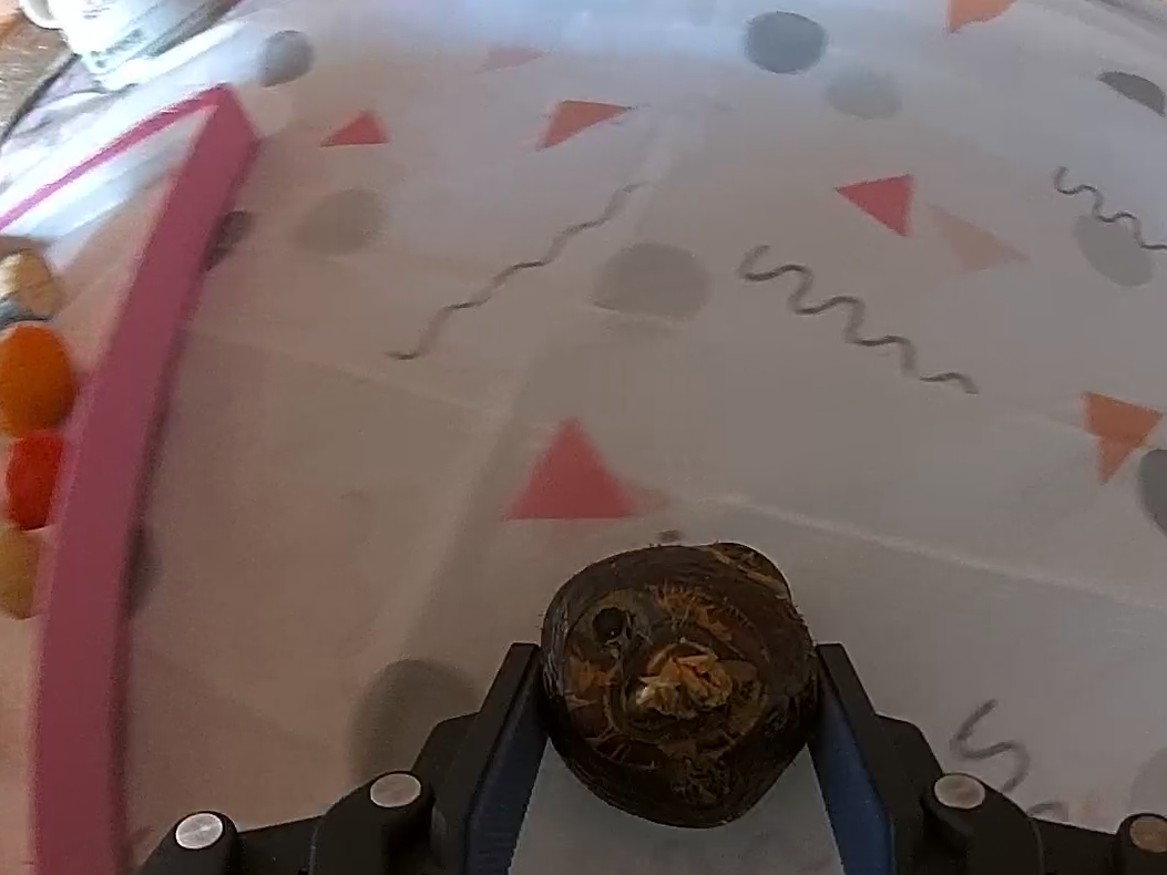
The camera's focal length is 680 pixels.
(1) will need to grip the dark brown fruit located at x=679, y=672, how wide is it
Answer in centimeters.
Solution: roughly 4.3 cm
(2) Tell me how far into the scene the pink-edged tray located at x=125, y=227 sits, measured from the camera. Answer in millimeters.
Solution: roughly 197 mm
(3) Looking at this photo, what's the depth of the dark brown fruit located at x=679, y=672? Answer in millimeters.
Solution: roughly 96 mm
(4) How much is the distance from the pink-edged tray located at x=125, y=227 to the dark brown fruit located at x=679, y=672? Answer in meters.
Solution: roughly 0.279 m
